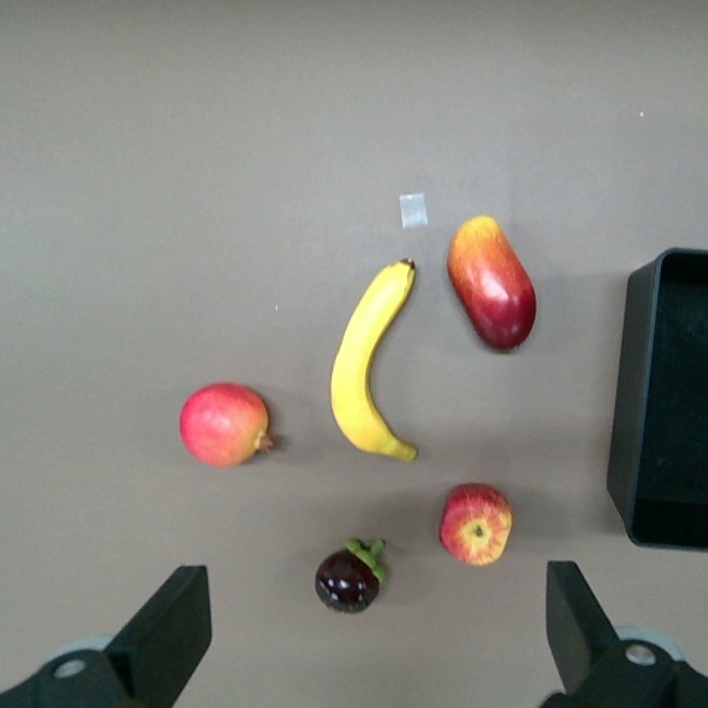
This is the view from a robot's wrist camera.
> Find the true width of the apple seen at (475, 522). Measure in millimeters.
Looks like 61 mm.
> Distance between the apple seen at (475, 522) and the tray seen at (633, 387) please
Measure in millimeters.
It's about 180 mm.
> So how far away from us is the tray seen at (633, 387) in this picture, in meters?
Roughly 0.485 m.
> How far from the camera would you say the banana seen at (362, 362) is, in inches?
20.6 in.
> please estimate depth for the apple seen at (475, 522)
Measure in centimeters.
I'd say 50.4 cm.
